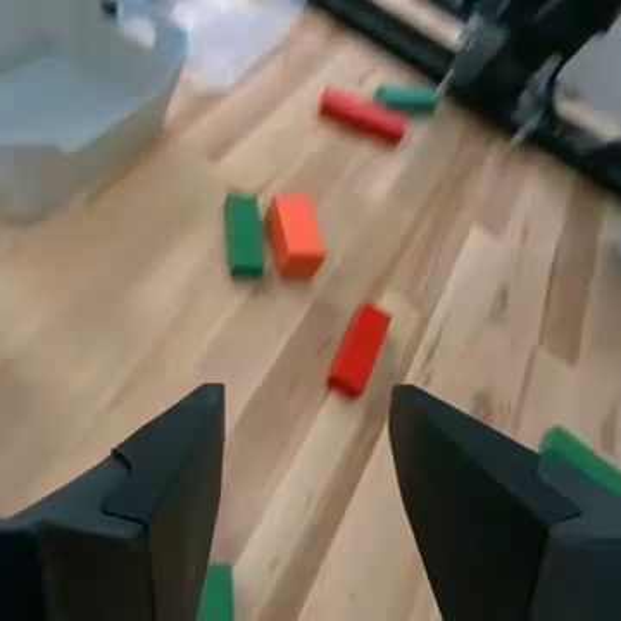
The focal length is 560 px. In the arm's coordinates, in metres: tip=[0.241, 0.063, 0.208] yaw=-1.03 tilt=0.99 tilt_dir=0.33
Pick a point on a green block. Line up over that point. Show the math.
Green block: pixel (563, 445)
Spot straight below the gripper: (158, 588)
Offset right in the picture: about 0.282 m
Offset up in the picture: about 0.107 m
Picture right, in the arm's axes = (cos(yaw), sin(yaw)) = (cos(-1.03), sin(-1.03)) = (0.515, -0.857)
Picture up, in the arm's axes = (-sin(yaw), cos(yaw)) = (0.857, 0.515)
Move = offset right * picture right + offset up * picture up = 0.282 * (0.515, -0.857) + 0.107 * (0.857, 0.515) = (0.237, -0.187) m
Goal = tip + move = (0.241, 0.063) + (0.237, -0.187) = (0.478, -0.124) m
Length of the move = sqrt(0.237^2 + (-0.187)^2) = 0.302 m
Lined up to begin with (within 0.02 m)? 0.302 >= 0.02, so no
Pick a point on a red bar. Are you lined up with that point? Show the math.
Red bar: pixel (352, 368)
Spot straight below the gripper: (158, 588)
Offset right in the picture: about 0.116 m
Offset up in the picture: about 0.143 m
Picture right, in the arm's axes = (cos(yaw), sin(yaw)) = (cos(-1.03), sin(-1.03)) = (0.515, -0.857)
Picture up, in the arm's axes = (-sin(yaw), cos(yaw)) = (0.857, 0.515)
Move = offset right * picture right + offset up * picture up = 0.116 * (0.515, -0.857) + 0.143 * (0.857, 0.515) = (0.182, -0.026) m
Goal = tip + move = (0.241, 0.063) + (0.182, -0.026) = (0.423, 0.037) m
Length of the move = sqrt(0.182^2 + (-0.026)^2) = 0.184 m
Lined up (within 0.02 m)? 0.184 >= 0.02, so no
